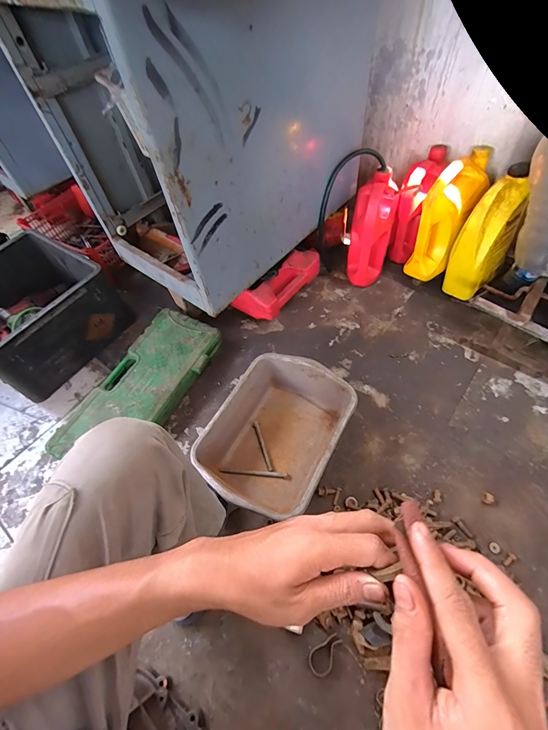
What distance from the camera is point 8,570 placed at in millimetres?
299

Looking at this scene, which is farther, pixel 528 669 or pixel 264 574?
pixel 264 574

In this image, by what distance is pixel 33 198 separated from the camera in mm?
1295

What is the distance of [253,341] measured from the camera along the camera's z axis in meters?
1.02

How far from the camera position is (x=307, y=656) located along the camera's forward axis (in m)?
0.60

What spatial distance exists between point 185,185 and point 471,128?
0.79 m

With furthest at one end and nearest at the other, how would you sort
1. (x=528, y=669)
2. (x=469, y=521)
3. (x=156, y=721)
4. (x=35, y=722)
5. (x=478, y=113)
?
(x=478, y=113) > (x=469, y=521) > (x=156, y=721) > (x=35, y=722) > (x=528, y=669)

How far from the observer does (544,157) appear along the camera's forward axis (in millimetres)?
693

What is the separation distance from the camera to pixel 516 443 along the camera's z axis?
30.76 inches

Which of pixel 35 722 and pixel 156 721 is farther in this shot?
pixel 156 721

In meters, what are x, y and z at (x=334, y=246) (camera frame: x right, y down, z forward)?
(0.211, -0.413, 1.185)

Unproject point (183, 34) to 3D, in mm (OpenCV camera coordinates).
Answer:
(-122, -444, 457)

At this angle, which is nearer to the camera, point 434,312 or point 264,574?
point 264,574

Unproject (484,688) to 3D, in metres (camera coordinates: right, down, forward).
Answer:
(0.098, 0.150, 0.158)

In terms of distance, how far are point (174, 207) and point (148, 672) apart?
81.6cm

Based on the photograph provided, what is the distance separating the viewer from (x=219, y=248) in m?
0.74

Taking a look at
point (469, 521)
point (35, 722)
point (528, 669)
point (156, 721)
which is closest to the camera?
point (528, 669)

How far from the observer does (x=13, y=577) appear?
295 mm

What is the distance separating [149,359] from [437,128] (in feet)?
3.33

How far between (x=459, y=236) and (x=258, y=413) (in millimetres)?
714

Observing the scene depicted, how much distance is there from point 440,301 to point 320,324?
37.4 centimetres

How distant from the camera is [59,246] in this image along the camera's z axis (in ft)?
3.33

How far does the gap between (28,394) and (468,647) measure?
1.08m
